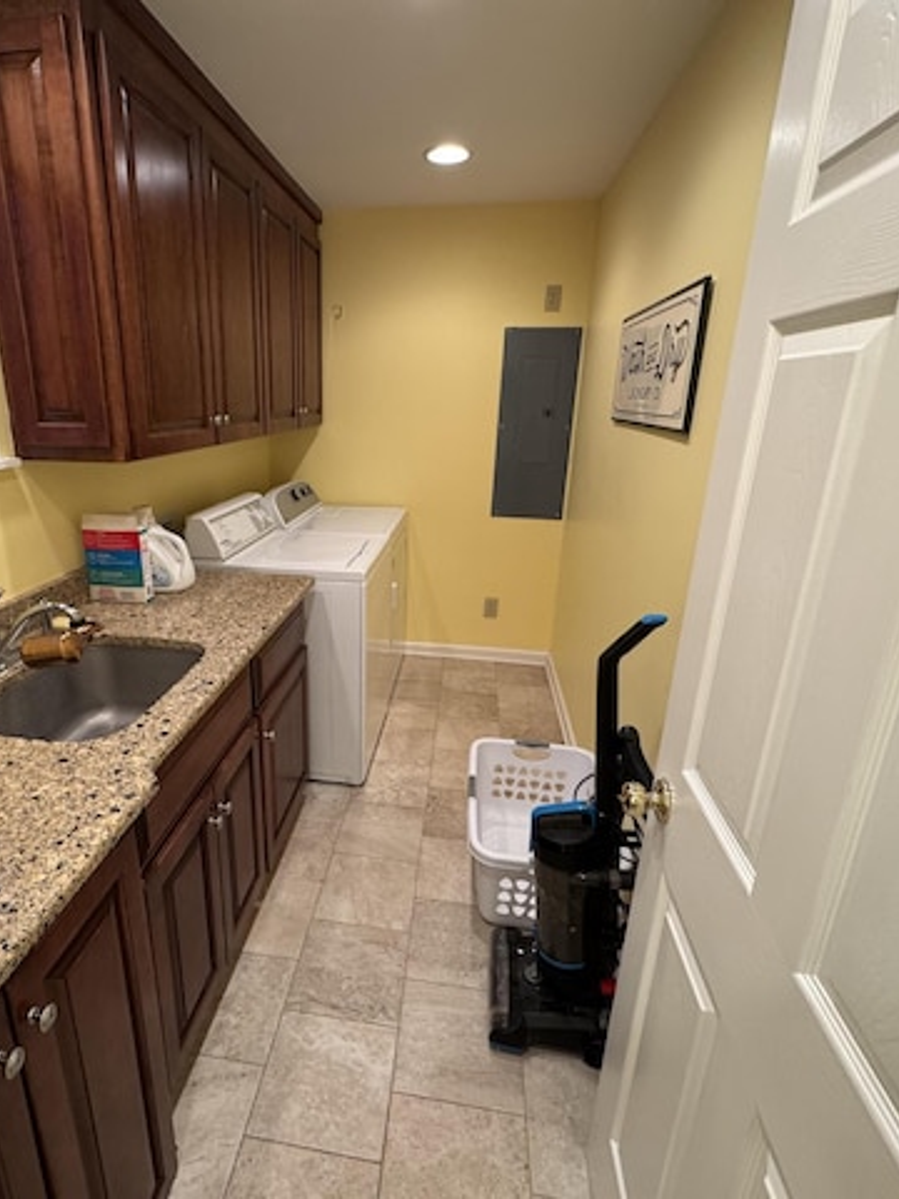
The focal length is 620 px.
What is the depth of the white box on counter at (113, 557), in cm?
175.5
